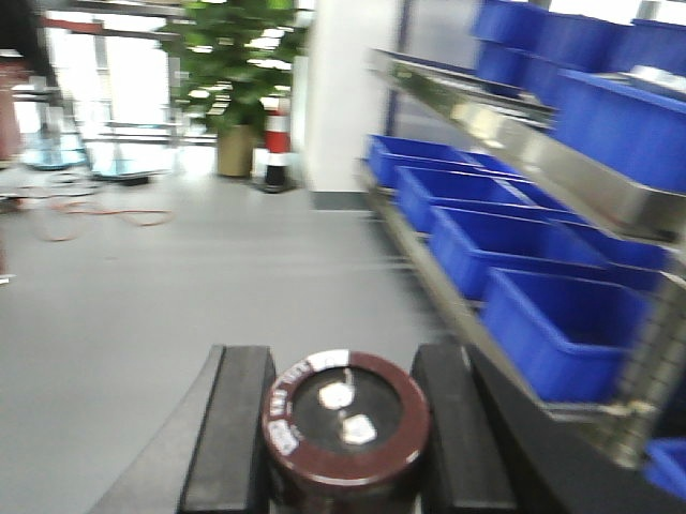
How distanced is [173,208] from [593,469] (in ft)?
10.029

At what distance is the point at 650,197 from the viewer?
92.5cm

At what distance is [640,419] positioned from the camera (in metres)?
1.113

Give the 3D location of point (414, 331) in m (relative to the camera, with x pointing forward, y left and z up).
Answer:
(2.017, -0.272, -0.350)

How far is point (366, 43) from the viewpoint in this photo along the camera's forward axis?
8.881 feet

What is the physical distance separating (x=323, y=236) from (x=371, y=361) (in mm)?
2642

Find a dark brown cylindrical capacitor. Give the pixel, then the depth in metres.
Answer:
(345, 411), 0.101 metres

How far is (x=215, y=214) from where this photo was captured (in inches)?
115.31

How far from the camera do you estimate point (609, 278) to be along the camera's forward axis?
5.158 feet

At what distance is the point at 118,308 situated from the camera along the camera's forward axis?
1.996 m

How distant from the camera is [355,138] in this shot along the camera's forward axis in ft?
9.623

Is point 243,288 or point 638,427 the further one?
point 243,288

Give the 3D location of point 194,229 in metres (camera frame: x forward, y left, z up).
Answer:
(2.712, 0.754, 0.050)

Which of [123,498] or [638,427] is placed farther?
[638,427]

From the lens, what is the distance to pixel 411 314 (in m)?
2.123

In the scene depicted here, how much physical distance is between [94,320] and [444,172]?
153.3 cm

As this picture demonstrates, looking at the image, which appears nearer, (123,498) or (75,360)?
(123,498)

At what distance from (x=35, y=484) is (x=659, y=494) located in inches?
60.75
